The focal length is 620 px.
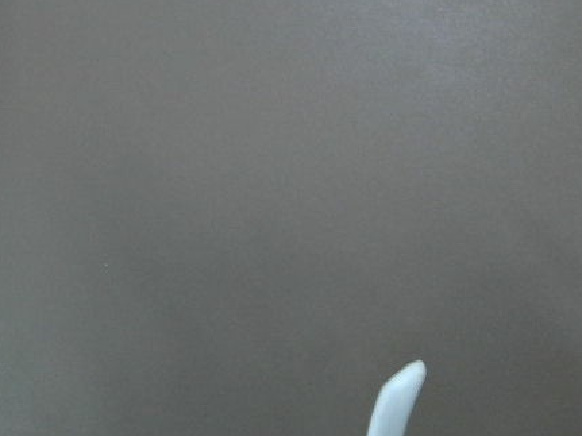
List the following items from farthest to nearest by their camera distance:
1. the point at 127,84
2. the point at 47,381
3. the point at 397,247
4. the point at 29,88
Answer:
the point at 29,88 > the point at 127,84 > the point at 47,381 > the point at 397,247

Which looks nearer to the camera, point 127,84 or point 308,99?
point 308,99

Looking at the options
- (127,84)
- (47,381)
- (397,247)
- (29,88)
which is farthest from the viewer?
(29,88)

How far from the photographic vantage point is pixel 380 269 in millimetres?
247

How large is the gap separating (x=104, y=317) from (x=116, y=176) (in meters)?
0.068

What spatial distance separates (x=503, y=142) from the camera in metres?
0.241

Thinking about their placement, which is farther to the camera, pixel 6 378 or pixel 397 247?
pixel 6 378

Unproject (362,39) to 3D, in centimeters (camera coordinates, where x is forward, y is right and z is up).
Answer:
(27.3, 3.1, 7.8)

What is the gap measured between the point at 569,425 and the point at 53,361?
0.728 feet

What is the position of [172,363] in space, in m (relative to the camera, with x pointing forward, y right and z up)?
(0.270, -0.051, -0.063)

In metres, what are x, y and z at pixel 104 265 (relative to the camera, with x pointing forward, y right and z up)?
(0.295, -0.087, -0.022)

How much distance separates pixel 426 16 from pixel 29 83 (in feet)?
0.689

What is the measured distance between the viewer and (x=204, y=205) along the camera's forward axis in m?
0.283

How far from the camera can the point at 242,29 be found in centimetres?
29.7

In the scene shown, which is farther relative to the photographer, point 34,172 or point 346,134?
point 34,172

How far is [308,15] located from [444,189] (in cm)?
10.5

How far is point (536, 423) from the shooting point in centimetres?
21.4

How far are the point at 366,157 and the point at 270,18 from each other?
8.6 cm

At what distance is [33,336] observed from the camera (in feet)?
0.985

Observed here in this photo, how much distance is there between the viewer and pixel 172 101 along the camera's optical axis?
0.991 feet

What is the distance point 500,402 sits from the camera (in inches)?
8.64

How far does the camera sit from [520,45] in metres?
0.247

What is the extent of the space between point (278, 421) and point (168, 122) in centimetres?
14.7
